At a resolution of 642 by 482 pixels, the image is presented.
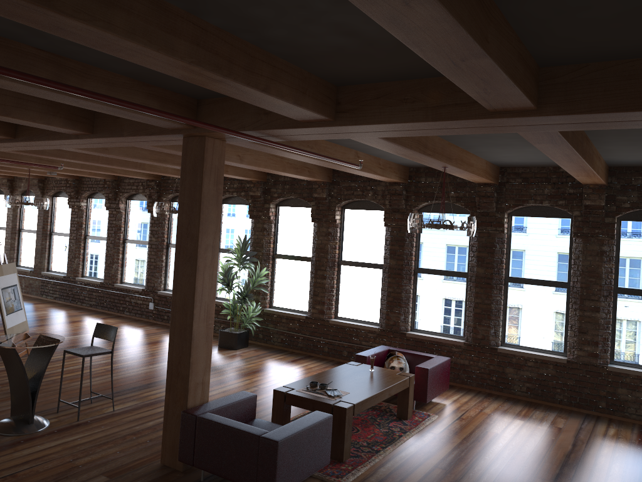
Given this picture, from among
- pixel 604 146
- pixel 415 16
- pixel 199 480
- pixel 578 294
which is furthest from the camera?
pixel 578 294

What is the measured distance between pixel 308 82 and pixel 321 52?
0.47m

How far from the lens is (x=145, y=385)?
759 centimetres

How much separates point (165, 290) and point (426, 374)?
23.1 ft

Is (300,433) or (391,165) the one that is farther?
(391,165)

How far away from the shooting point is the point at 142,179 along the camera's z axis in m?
12.6

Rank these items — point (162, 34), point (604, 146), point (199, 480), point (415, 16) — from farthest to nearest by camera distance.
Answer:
point (604, 146)
point (199, 480)
point (162, 34)
point (415, 16)

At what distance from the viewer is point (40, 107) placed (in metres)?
5.30

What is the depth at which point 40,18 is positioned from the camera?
7.84ft

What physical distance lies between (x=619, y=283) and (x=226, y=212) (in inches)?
287

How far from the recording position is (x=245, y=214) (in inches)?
443

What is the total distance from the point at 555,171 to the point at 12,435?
747 centimetres

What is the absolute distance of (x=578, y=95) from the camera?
3.35 meters

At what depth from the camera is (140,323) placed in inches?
471

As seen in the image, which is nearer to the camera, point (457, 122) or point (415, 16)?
point (415, 16)

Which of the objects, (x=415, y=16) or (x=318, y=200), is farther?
(x=318, y=200)

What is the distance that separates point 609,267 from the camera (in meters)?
7.62

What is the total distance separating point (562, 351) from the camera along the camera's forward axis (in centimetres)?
798

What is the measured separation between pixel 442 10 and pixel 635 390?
7161 millimetres

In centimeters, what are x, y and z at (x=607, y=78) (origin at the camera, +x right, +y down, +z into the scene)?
(169, -81, 327)

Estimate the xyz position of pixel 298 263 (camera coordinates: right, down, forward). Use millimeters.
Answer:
(-419, 915, 10468)

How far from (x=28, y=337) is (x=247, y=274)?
5267mm

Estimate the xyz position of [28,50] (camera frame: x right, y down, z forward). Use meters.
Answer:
(-1.95, -1.09, 3.69)
